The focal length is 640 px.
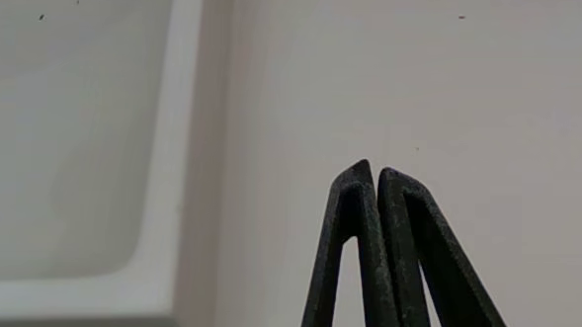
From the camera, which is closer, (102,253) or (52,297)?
(52,297)

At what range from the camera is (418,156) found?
11.96 inches

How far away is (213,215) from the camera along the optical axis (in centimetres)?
28.1

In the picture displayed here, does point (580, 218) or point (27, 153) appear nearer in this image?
point (580, 218)

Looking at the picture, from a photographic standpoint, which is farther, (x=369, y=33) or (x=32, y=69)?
(x=32, y=69)

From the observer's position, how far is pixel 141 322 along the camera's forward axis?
0.210 metres

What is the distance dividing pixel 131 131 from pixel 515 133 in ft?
0.647

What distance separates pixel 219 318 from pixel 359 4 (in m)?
0.203

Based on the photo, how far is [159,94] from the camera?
10.77 inches

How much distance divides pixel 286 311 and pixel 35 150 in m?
0.188

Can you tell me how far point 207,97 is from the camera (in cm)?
29.6

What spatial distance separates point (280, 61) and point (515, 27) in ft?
0.433

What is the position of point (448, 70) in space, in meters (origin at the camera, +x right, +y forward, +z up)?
(0.083, 0.336, 0.049)

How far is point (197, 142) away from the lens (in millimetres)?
268

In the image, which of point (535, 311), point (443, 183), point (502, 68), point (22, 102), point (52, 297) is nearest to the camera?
point (52, 297)

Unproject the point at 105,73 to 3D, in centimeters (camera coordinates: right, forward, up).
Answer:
(-10.7, 38.1, 5.1)

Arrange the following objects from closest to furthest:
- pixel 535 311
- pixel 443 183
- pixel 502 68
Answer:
pixel 535 311 < pixel 443 183 < pixel 502 68

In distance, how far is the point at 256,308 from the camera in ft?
0.859

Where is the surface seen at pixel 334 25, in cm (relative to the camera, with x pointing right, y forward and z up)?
(2.5, 36.2, 7.7)

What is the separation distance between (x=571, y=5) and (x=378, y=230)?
1.000ft

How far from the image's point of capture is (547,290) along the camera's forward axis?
256 mm

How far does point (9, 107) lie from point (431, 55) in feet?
0.824

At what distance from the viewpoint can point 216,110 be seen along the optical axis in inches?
12.20
